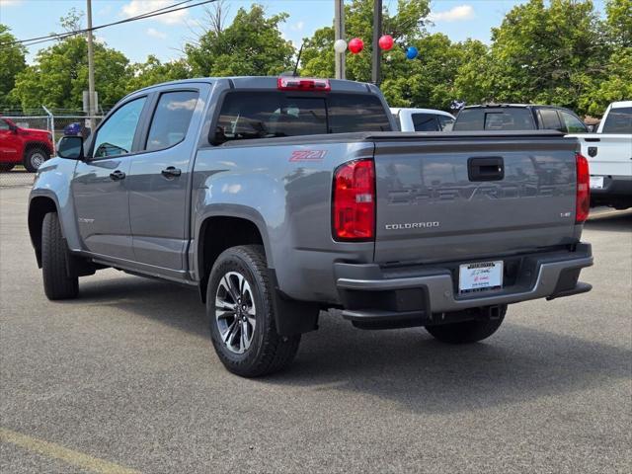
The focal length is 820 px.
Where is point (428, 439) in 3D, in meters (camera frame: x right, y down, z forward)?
(0.55, 0.99, 4.02)

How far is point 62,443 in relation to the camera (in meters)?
3.94

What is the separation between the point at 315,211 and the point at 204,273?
1379 millimetres

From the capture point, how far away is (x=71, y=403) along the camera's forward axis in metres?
4.54

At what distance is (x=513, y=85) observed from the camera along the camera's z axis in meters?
33.3

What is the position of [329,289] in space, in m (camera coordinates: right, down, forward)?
(0.07, 0.28, 4.41)

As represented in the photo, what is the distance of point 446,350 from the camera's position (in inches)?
229

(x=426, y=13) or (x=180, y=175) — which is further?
(x=426, y=13)

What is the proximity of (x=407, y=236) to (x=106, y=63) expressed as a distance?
65280 millimetres

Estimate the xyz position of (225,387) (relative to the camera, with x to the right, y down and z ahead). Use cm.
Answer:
(-54, 89, 487)

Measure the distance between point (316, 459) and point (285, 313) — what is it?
1.12 m

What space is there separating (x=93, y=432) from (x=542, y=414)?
92.2 inches

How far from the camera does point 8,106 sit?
71.2 metres

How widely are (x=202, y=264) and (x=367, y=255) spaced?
1.57 m

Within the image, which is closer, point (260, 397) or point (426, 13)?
point (260, 397)

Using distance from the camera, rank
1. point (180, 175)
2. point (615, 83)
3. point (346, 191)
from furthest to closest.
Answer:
point (615, 83) > point (180, 175) > point (346, 191)

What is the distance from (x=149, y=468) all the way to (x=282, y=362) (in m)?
1.45

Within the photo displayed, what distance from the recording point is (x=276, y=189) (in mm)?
4637

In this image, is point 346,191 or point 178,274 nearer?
point 346,191

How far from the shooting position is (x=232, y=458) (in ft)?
12.3

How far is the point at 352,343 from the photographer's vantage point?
19.6ft

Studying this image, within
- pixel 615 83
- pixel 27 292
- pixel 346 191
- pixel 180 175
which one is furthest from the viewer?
pixel 615 83

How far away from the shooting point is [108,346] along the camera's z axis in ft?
19.2
